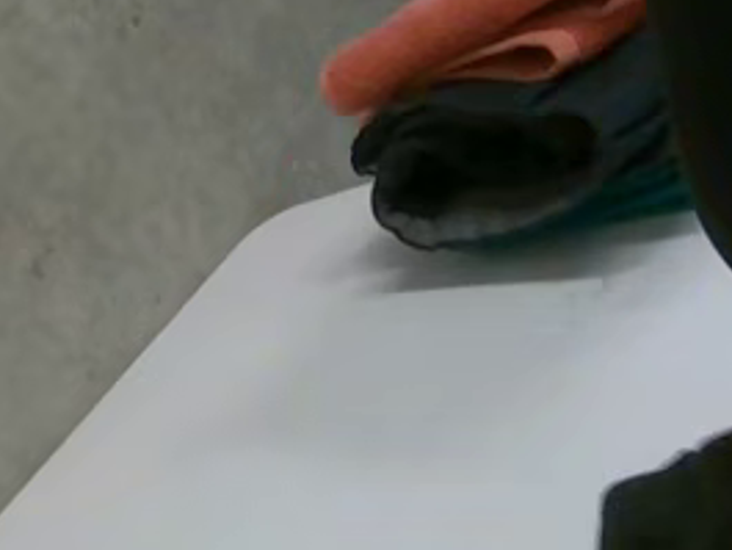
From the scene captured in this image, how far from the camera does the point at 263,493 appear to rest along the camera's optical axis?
22.16 inches

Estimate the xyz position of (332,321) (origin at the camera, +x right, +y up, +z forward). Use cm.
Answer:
(-2.3, -2.9, 70.2)

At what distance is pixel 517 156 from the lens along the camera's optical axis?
576mm

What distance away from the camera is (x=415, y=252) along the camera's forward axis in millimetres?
726

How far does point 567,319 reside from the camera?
567 millimetres

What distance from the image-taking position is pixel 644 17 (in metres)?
0.557

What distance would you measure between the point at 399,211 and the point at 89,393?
0.293 metres

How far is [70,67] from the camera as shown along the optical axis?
0.831 m

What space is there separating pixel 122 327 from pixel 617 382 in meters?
0.438

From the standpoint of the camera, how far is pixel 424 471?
51.4cm

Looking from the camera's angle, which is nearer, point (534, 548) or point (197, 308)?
point (534, 548)

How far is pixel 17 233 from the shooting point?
0.761 metres

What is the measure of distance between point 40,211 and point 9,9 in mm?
161

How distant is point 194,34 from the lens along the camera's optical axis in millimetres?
957

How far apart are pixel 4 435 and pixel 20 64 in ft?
0.914

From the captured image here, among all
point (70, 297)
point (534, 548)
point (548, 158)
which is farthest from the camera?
point (70, 297)

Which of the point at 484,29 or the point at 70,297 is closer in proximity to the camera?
the point at 484,29

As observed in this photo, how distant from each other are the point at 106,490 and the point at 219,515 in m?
0.123

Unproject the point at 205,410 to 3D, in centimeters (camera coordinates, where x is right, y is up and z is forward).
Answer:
(-10.1, -8.4, 68.3)

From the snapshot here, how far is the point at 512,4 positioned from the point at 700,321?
179 mm

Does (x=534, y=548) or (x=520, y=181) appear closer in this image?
(x=534, y=548)

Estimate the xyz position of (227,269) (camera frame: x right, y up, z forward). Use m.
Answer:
(-0.115, 0.005, 0.903)

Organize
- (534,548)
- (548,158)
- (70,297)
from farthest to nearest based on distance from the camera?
(70,297) > (548,158) > (534,548)
